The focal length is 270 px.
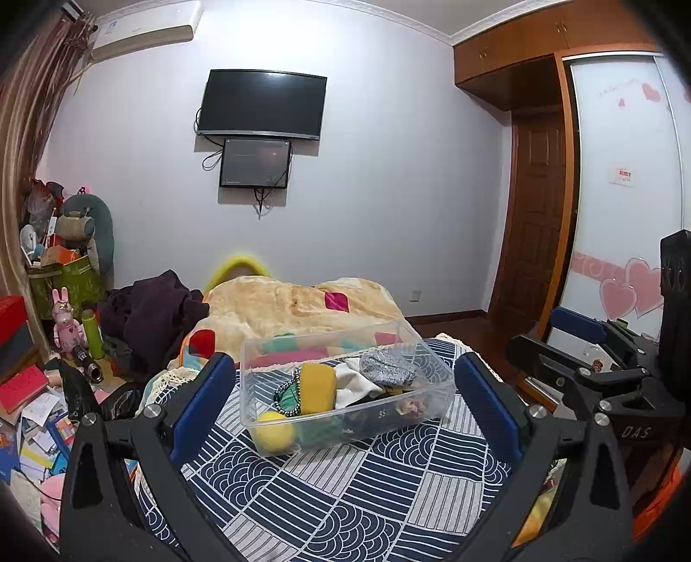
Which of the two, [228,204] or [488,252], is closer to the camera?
[228,204]

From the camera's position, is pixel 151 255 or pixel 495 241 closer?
pixel 151 255

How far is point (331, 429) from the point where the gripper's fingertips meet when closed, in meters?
0.18

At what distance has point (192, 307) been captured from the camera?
693 mm

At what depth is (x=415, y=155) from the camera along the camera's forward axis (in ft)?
5.61

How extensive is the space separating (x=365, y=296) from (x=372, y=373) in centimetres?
66.9

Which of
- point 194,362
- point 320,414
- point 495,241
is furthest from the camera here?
point 495,241

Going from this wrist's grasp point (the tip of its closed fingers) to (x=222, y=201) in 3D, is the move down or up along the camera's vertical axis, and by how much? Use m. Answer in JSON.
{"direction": "up", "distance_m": 0.497}

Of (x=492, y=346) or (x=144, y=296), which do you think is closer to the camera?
(x=144, y=296)

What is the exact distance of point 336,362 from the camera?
1.369 ft

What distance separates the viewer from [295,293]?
0.89 m

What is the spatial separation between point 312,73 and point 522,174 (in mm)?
1881

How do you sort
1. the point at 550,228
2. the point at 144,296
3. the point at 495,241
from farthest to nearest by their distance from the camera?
the point at 495,241, the point at 550,228, the point at 144,296

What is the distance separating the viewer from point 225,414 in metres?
0.30

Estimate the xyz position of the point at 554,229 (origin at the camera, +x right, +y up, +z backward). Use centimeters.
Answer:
(162.6, 39.4, -159.1)

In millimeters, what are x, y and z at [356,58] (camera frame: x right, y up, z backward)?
(69, 1517, -1351)

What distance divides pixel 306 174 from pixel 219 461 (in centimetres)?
154.7

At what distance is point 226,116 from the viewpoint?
1.19 meters

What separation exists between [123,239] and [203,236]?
578mm

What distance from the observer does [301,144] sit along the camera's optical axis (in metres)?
1.45

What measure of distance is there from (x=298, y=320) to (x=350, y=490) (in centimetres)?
59.8

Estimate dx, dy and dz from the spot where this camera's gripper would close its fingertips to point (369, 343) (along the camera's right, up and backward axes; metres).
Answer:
(0.037, -0.069, -0.297)

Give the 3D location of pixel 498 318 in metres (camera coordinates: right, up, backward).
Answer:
(1.429, -0.362, -2.206)

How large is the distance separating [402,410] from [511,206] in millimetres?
2382

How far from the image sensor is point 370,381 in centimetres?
30.5

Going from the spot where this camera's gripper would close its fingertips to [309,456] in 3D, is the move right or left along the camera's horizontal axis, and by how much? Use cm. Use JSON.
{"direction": "left", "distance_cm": 4.3}

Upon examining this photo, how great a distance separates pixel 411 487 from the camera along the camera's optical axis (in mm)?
217
